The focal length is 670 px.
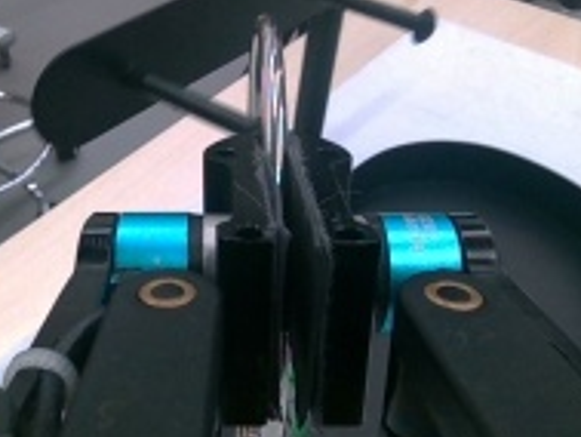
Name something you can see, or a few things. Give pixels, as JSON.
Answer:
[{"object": "black hook rack", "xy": [253, 32]}, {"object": "ring", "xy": [268, 69]}]

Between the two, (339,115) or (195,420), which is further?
(339,115)

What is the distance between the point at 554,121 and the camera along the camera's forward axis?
467 millimetres

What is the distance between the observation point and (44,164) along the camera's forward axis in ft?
4.18

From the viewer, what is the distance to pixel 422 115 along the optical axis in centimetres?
46.1

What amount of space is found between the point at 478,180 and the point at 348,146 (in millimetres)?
81

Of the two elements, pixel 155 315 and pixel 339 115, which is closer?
pixel 155 315

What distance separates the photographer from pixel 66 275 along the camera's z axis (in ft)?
1.16

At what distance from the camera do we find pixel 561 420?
5.9 centimetres

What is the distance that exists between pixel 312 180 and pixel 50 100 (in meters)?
0.07

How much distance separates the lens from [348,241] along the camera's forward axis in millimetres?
83

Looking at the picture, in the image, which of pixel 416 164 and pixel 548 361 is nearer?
pixel 548 361

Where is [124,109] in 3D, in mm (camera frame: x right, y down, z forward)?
(-39, -26, 153)

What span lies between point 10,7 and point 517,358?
6.309 feet

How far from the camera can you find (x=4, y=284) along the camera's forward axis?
348mm

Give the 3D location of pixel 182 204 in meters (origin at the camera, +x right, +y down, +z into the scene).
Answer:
(-0.066, -0.009, 0.403)

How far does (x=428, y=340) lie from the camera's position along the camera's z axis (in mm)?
70
